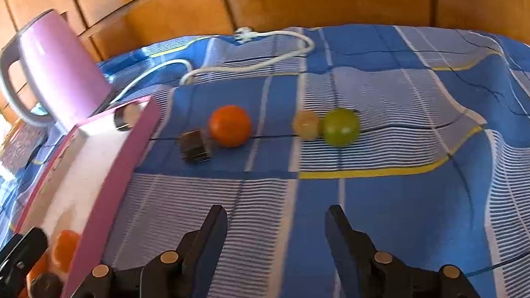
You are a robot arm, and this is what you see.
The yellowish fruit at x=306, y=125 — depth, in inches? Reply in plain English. From where the picture was taken, the yellowish fruit at x=306, y=125 is about 8.1 in away.
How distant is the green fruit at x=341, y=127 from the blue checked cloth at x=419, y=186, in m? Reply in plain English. A string stretched from the blue checked cloth at x=419, y=186 to the green fruit at x=341, y=127 would measure 0.078 m.
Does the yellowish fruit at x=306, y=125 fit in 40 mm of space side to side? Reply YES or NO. YES.
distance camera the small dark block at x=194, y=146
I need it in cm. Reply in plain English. The small dark block at x=194, y=146 is at a depth of 20.8 cm.
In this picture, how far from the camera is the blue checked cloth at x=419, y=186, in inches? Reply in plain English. The camera sees the blue checked cloth at x=419, y=186 at a depth of 6.2 in.
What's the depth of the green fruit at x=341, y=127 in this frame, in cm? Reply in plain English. The distance between the lens and the green fruit at x=341, y=127 is 18.9 cm.
